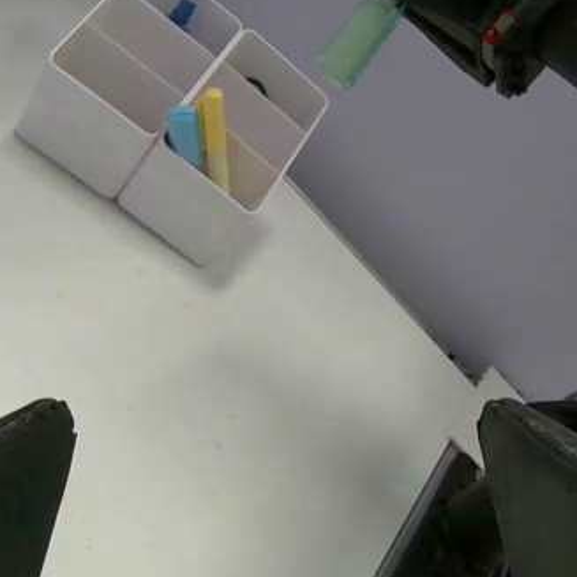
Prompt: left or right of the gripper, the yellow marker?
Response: Left!

